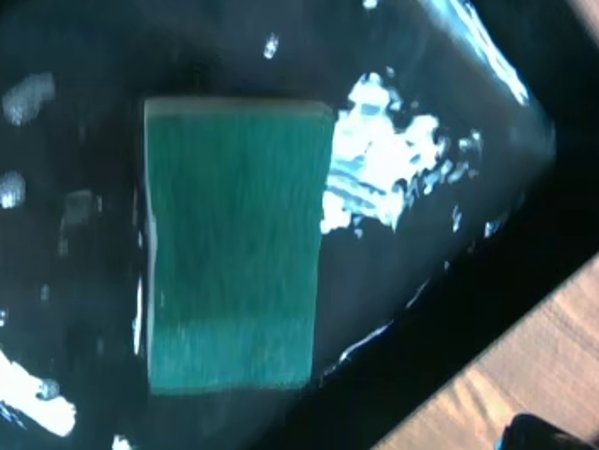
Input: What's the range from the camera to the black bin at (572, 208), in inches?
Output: about 7.9 inches
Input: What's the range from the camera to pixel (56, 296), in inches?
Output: about 7.4 inches
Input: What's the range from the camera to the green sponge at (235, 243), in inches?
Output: about 6.5 inches
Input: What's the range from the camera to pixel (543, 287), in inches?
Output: about 7.4 inches
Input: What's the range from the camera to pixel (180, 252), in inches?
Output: about 6.4 inches
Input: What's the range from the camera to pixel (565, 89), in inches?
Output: about 7.5 inches
